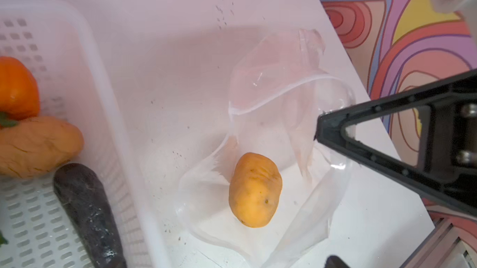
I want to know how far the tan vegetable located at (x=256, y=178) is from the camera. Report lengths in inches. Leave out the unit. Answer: 10.3
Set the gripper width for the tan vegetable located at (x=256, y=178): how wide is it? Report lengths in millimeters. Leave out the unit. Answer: 57
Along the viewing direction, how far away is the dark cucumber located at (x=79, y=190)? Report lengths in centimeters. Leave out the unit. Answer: 24.0
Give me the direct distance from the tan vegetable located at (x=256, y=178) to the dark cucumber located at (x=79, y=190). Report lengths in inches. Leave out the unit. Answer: 7.3
